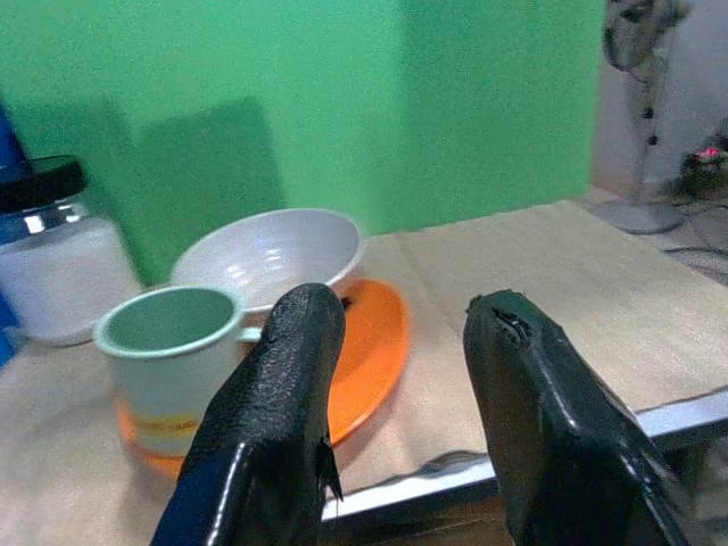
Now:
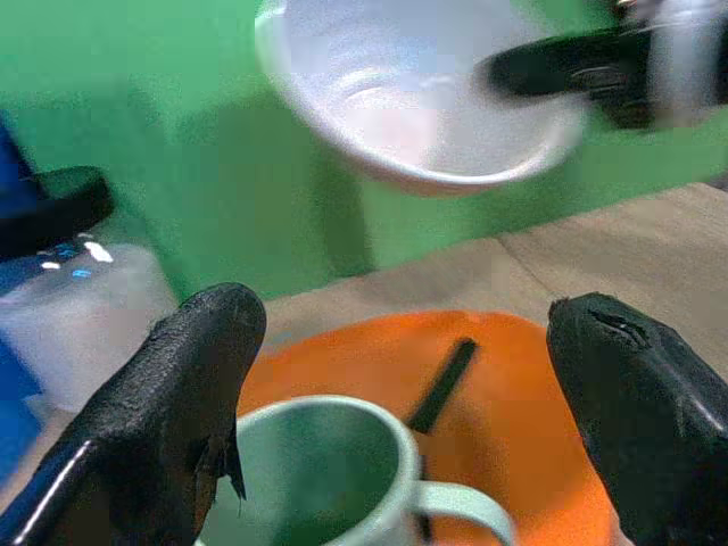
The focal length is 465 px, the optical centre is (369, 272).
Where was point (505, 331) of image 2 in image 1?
[371, 293]
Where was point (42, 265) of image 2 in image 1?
[28, 222]
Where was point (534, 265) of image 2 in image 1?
[417, 255]
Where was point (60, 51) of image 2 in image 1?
[57, 72]
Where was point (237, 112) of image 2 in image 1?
[187, 123]
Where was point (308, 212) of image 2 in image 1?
[242, 204]
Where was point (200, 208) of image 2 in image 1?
[156, 195]
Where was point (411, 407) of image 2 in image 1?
hidden
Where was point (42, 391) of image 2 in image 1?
[18, 323]
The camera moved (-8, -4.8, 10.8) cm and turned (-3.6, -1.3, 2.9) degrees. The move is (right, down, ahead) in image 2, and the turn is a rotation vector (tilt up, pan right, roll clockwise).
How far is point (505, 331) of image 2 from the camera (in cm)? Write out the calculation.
In image 1: (371, 293)
Lens distortion: small
With the camera's turn undone = (371, 293) rotated by (3.6, 1.3, -2.9) degrees = (382, 263)
Parallax in x = 382 - 505 = -123 px
Pixels from centre = 382 - 369 = 13 px
Depth = (focal length · move right - pixels from centre · move ahead) / parallax = (465 · (-8) - 13 · 10.8) / (-123) = (-3720 - 140.4) / (-123) = -3860.4 / (-123) = 31.4 cm
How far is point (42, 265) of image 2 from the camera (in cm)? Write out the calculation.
In image 1: (28, 222)
Lens distortion: small
With the camera's turn undone = (28, 222) rotated by (3.6, 1.3, -2.9) degrees = (39, 210)
Parallax in y = 210 - 265 = -55 px
Pixels from centre = 210 - 272 = -62 px
Depth = (focal length · move down - pixels from centre · move ahead) / parallax = (465 · (-4.8) - (-62) · 10.8) / (-55) = (-2232 - (-669.6)) / (-55) = -1562.4 / (-55) = 28.4 cm
